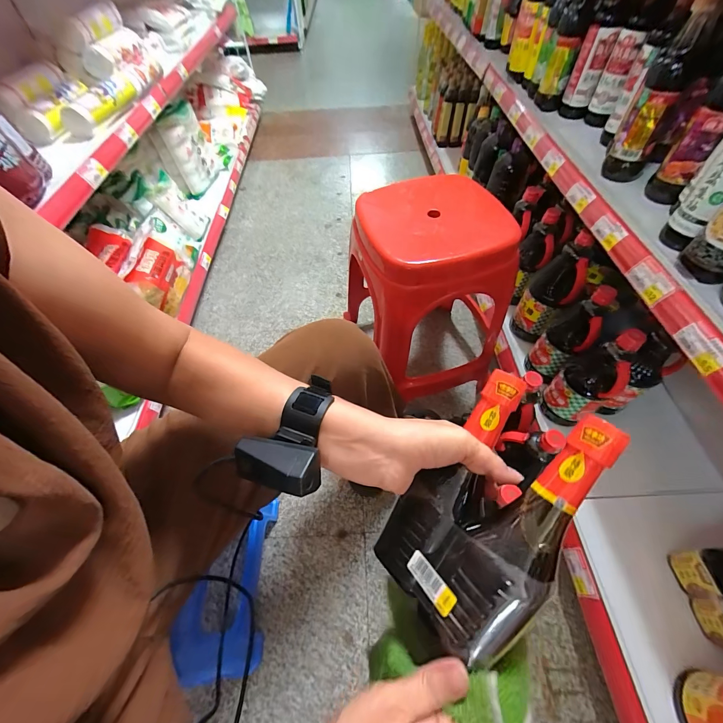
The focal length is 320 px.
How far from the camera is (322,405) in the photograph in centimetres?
27.4

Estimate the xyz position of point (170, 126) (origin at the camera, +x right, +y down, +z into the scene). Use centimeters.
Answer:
(-65.6, -80.7, 111.1)

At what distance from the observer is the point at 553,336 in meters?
0.687

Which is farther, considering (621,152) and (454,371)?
(454,371)

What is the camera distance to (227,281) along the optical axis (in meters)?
1.153

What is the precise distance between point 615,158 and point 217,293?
3.634 ft

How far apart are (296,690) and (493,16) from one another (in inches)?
71.58

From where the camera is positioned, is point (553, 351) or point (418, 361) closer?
point (553, 351)

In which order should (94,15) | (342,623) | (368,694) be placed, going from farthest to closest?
1. (94,15)
2. (342,623)
3. (368,694)

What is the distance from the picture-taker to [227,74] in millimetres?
1574

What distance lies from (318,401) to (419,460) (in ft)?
0.314

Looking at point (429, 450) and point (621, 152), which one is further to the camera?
point (621, 152)

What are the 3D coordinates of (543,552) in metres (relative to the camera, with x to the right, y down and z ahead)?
(0.128, 0.134, 0.226)

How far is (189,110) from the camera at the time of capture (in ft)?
3.725

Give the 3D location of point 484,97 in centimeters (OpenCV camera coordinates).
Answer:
(44.4, -95.2, 116.6)

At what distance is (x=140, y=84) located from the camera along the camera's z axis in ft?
2.836

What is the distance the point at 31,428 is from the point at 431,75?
2.221 meters

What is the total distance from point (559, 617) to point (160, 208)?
1.442m

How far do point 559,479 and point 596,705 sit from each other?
2.072ft

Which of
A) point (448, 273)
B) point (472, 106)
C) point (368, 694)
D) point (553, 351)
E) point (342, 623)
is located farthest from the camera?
point (472, 106)

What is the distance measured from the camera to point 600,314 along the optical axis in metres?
0.613

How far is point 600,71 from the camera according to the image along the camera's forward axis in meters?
0.693

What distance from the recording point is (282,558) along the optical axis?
2.254 ft
